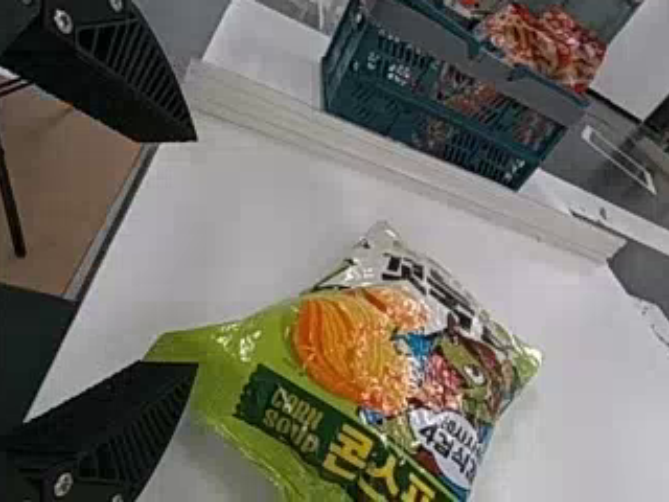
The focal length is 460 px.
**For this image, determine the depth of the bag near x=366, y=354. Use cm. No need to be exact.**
approximately 23 cm

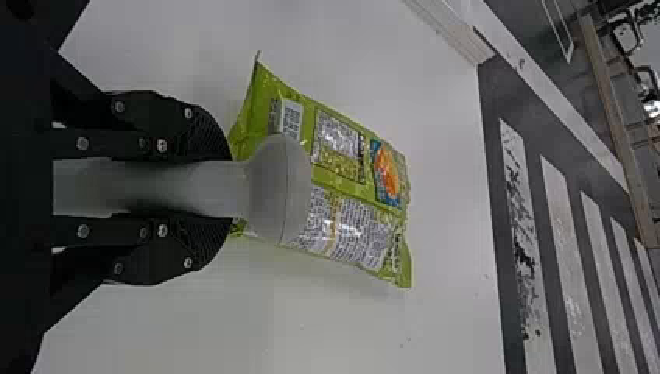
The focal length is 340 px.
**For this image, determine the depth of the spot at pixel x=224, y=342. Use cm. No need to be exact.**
approximately 26 cm

